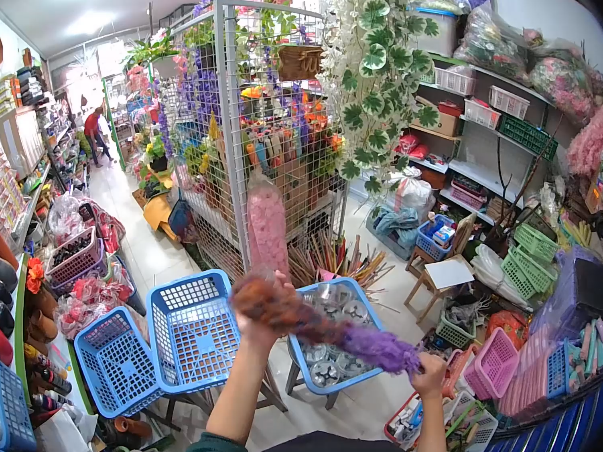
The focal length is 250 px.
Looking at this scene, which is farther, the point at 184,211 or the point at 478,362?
the point at 184,211

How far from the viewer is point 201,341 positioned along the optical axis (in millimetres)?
749

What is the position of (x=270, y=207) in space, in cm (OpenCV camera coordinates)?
(-11.8, -7.1, 92.8)

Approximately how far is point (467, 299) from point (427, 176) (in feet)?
4.094

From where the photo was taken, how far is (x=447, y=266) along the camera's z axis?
1505 millimetres

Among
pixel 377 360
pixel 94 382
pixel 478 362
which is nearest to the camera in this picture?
pixel 377 360

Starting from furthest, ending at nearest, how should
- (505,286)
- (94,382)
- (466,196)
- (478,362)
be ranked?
(466,196), (505,286), (478,362), (94,382)

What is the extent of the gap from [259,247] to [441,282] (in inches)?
46.55

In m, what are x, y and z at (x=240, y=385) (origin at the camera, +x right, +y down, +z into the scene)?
(-0.095, 0.268, 0.338)

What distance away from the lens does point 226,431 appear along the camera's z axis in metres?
0.299

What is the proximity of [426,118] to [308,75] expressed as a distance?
478mm

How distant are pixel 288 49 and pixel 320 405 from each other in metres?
1.739

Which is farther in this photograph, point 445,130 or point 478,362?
point 445,130

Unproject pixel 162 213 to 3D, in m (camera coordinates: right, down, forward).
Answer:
(-1.336, -0.120, 2.097)

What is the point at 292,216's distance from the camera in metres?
1.287

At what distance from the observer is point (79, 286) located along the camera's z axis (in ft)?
2.734

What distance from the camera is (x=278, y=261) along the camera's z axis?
105.2 centimetres

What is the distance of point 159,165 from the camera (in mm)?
1928

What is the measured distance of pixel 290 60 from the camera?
731 millimetres

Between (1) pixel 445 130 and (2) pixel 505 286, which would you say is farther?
(1) pixel 445 130

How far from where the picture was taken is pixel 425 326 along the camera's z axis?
1.579m

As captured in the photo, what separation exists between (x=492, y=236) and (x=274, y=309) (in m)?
2.190

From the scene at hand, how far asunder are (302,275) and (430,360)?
948 millimetres
